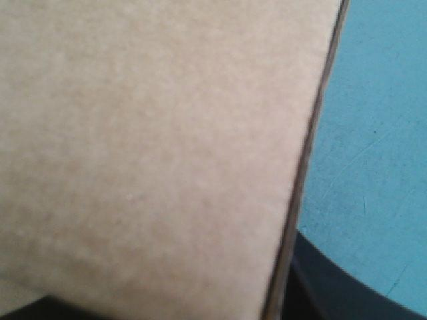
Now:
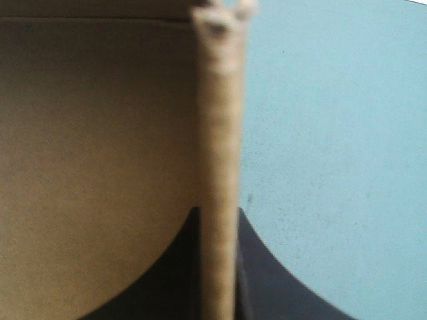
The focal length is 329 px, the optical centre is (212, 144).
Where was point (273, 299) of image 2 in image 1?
on the gripper
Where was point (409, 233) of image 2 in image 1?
out of view
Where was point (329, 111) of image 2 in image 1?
out of view
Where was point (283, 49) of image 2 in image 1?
out of view
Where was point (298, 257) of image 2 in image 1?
out of view
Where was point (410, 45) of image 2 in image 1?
out of view
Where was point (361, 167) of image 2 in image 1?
out of view
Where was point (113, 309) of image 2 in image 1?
on the gripper
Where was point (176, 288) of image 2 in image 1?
on the gripper
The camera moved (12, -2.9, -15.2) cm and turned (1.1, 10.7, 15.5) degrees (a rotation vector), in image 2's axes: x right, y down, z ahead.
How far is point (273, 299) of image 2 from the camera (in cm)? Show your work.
Match in image 1: it moves with the camera, so can't triangulate
Depth by eye ≈ 6.7 cm
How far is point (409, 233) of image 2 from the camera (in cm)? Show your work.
Match in image 1: out of view, so can't triangulate
Depth by eye ≈ 40.5 cm
